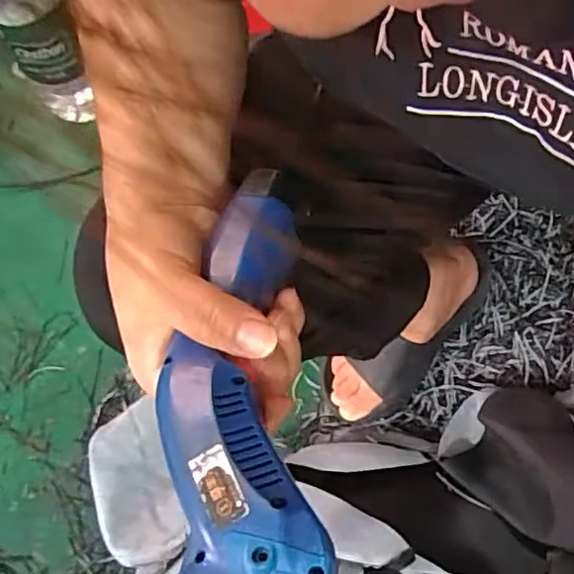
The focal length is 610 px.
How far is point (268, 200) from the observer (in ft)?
1.014

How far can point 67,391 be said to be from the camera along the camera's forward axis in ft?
2.500

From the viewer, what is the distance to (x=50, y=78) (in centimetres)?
82.3

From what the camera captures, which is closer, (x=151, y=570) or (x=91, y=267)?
(x=91, y=267)

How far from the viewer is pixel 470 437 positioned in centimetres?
65.3

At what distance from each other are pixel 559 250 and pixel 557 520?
1.090ft

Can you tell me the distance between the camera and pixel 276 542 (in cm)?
20.4

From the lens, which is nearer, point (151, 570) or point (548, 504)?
point (548, 504)

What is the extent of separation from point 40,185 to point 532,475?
714mm

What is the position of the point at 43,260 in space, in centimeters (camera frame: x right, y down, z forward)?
(-29.8, -2.9, 83.5)

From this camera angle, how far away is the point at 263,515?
20.9 centimetres

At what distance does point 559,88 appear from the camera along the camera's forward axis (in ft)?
0.888

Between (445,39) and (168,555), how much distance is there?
0.562 metres

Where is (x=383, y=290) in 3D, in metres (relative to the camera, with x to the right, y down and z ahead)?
(0.094, 0.004, 0.573)

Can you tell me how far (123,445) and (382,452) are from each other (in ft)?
0.909

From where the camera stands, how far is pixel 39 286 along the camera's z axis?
0.822 meters

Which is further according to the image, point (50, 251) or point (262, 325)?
point (50, 251)

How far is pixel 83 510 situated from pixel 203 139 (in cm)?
52.3

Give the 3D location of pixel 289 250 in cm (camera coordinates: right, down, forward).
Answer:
(0.3, -1.7, 31.3)

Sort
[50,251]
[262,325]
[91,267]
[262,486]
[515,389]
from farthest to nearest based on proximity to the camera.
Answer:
[50,251] → [515,389] → [91,267] → [262,325] → [262,486]

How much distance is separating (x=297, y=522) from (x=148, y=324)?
0.113m

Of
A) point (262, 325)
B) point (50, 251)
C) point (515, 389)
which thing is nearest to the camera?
point (262, 325)

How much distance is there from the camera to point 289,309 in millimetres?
297
